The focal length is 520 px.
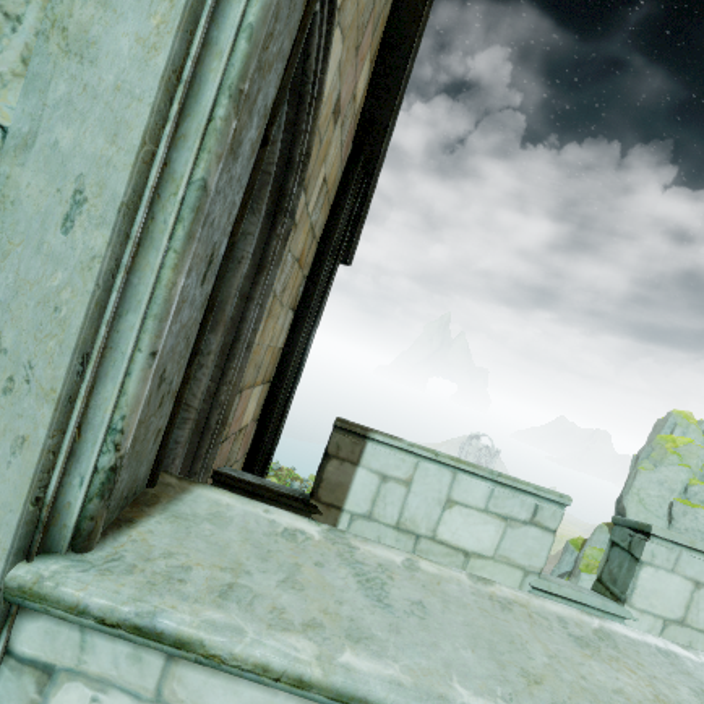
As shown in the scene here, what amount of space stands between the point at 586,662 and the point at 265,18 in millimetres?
1933

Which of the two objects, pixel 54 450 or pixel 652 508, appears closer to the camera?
pixel 54 450

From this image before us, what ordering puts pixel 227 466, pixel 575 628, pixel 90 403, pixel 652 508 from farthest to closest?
pixel 652 508 > pixel 227 466 > pixel 575 628 > pixel 90 403

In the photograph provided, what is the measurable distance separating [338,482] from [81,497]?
349cm

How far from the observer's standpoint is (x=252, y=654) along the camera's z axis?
1141 mm

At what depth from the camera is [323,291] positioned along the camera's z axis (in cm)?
667

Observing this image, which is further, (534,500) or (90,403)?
(534,500)

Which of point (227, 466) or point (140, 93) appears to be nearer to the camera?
point (140, 93)

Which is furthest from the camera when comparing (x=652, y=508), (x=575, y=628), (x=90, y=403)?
(x=652, y=508)

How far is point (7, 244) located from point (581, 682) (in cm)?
180

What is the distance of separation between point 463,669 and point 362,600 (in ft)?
1.01

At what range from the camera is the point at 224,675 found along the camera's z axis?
3.89 feet

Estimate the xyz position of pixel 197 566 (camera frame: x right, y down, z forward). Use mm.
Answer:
(-406, 566, 1338)

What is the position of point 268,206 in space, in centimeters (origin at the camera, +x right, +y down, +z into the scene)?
(-60, -103, 380)

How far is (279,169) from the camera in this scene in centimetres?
370

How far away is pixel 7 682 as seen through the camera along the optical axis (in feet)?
3.88

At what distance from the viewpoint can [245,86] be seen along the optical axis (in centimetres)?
128

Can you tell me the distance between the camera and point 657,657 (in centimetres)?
162

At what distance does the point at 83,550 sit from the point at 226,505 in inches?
18.9

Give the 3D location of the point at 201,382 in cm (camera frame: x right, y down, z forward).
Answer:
(-108, 23, 374)

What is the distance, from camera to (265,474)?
667 centimetres

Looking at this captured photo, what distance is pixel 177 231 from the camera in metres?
1.25

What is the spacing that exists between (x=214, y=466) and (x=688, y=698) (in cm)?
385
